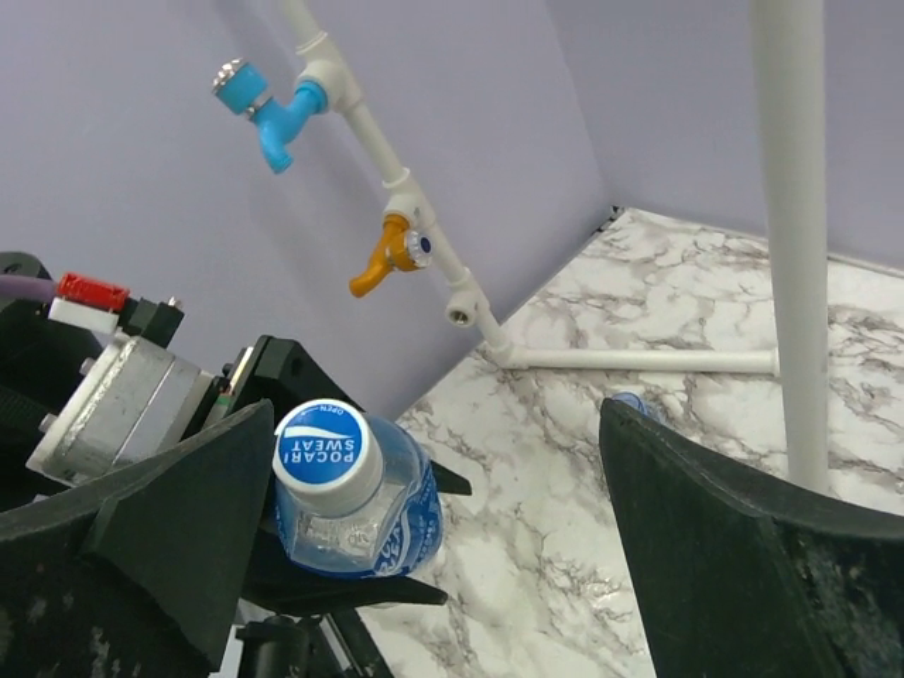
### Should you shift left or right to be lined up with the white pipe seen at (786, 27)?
Right, as far as I can tell.

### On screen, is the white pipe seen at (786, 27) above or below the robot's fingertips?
In the camera image, the white pipe seen at (786, 27) is above the robot's fingertips.

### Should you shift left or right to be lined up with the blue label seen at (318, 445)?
Left, as far as I can tell.

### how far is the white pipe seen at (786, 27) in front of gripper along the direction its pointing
The white pipe seen at (786, 27) is 0.133 metres ahead.

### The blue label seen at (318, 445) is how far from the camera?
Close to 0.157 metres.

